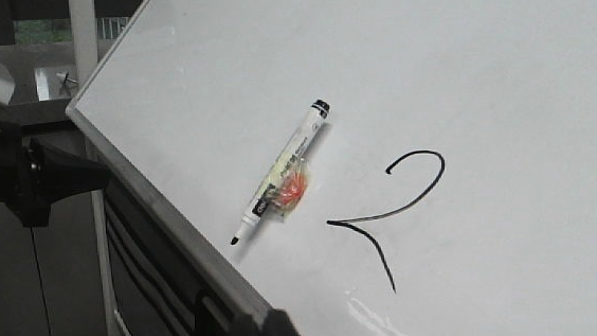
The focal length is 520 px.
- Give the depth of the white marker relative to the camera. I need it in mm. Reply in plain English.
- 418 millimetres or so.
